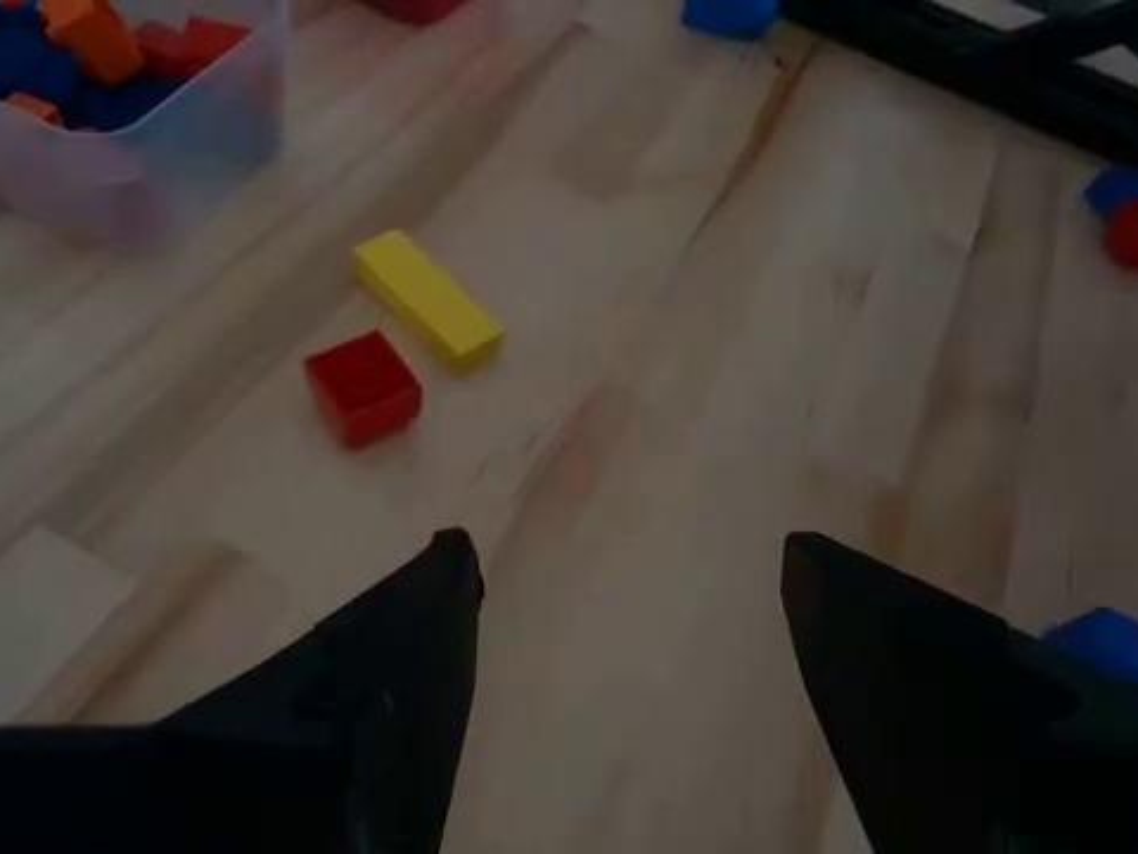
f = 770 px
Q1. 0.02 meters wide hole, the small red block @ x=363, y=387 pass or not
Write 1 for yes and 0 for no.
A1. 0

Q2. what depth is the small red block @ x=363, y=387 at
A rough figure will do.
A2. The small red block @ x=363, y=387 sits about 0.28 meters away.

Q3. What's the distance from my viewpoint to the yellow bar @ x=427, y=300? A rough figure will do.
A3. Maybe 0.32 meters.

